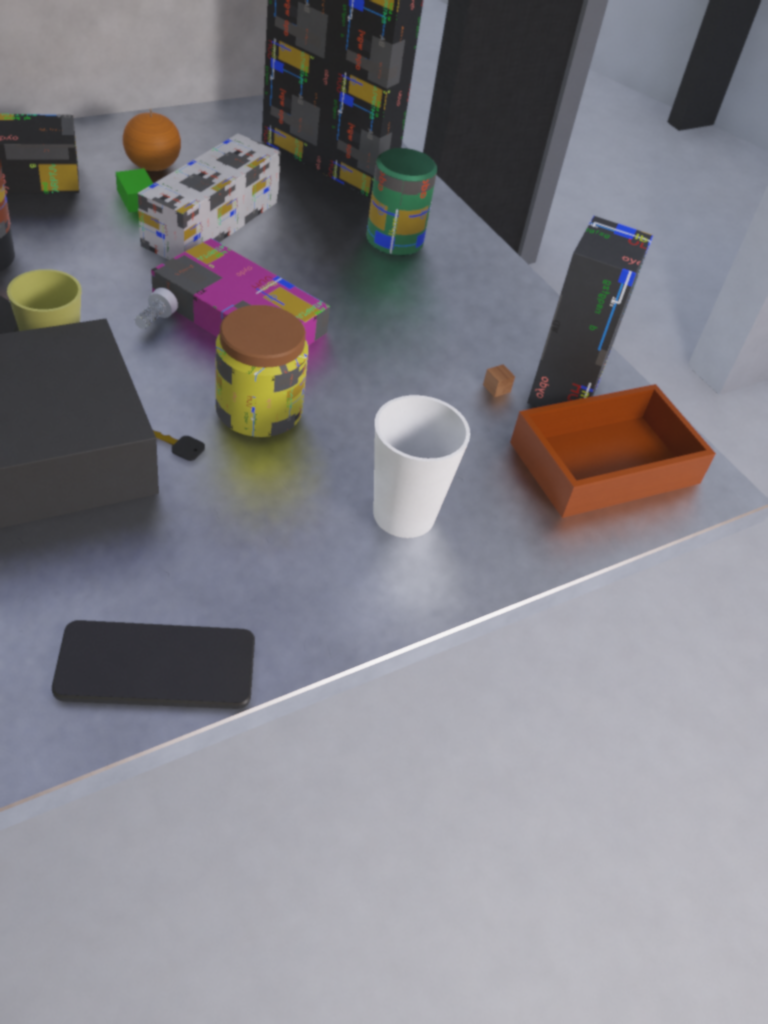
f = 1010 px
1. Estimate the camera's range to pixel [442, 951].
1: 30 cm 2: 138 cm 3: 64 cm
2: 138 cm
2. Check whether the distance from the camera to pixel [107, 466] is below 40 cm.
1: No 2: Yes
1: No
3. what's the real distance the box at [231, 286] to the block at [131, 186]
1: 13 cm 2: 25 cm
2: 25 cm
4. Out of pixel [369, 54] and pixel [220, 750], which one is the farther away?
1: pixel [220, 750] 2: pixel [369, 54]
1: pixel [220, 750]
